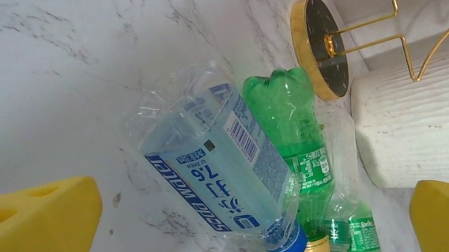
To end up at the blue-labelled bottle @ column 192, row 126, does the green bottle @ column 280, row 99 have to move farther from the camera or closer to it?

closer

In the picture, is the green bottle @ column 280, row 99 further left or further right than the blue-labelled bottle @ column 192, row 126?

right

